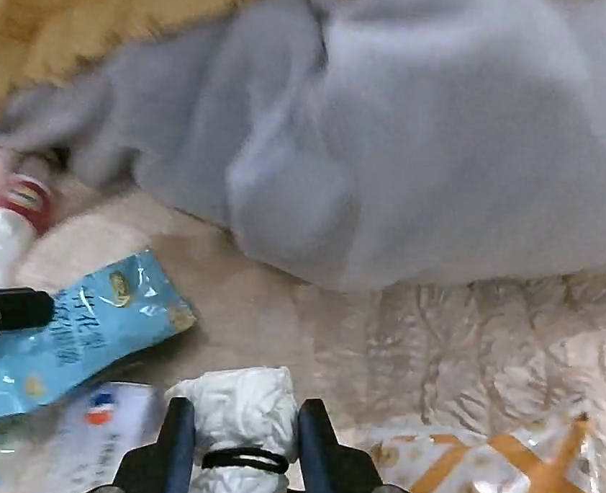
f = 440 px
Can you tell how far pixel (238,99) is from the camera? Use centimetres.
19.9 cm from the camera.

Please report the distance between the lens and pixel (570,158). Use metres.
That's 0.127 m.

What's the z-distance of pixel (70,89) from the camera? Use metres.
Estimated at 0.265 m.

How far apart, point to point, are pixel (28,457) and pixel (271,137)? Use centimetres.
About 19.0 cm apart.

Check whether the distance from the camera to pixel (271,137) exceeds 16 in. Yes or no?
no

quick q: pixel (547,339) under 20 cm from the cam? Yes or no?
yes

